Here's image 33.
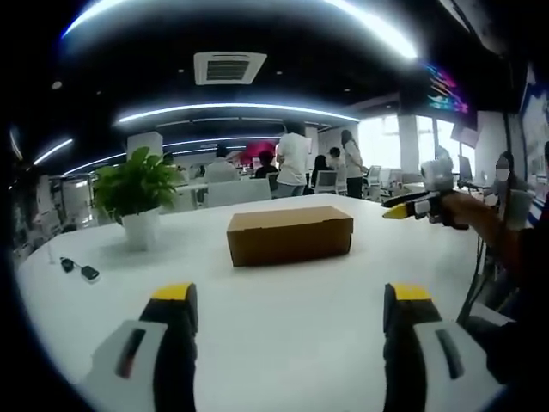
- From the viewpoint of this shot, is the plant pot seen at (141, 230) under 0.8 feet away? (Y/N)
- N
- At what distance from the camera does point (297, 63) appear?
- Roughly 7.6 feet
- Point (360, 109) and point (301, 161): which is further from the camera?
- Point (360, 109)
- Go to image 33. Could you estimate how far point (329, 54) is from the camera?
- Roughly 6.6 feet
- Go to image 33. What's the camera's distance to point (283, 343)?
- Roughly 0.6 feet
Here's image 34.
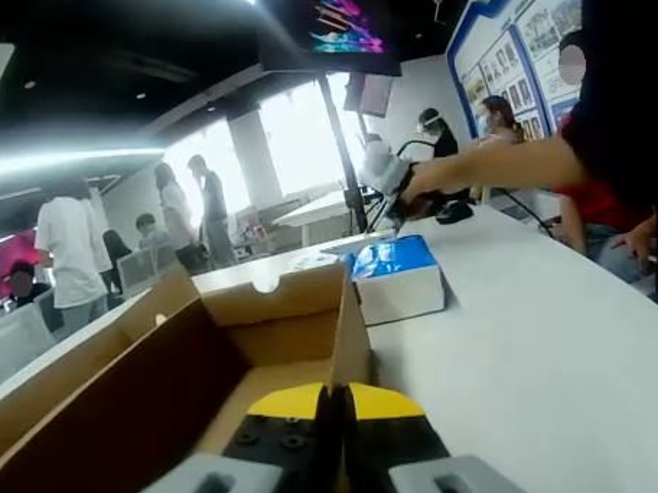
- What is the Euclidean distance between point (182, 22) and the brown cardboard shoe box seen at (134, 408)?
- Roughly 11.5 feet
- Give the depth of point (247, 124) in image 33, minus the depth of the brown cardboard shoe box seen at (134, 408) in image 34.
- 17.7 feet
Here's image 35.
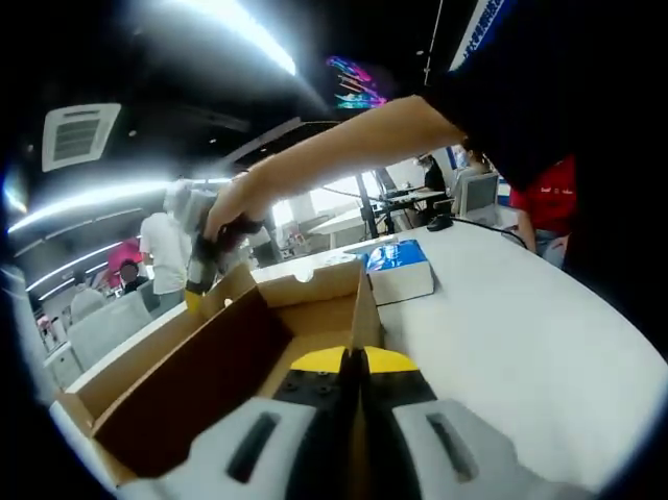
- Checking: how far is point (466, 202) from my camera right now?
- Roughly 4.9 feet
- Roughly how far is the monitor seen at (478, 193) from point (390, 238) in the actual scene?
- Roughly 3.8 feet
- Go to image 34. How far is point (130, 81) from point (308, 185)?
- Roughly 9.8 feet
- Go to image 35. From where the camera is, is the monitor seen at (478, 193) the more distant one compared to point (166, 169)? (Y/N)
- N
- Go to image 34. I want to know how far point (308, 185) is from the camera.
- Roughly 15.0 feet
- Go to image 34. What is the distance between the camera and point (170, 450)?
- Roughly 0.6 feet
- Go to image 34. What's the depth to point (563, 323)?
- Roughly 0.7 feet
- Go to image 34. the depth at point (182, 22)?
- Roughly 7.5 feet
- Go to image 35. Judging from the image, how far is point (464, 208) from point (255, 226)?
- Roughly 5.3 feet
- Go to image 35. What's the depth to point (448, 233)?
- Roughly 2.0 feet
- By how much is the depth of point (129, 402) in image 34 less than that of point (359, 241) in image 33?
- 1.1 feet
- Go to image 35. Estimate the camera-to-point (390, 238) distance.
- Roughly 2.6 feet
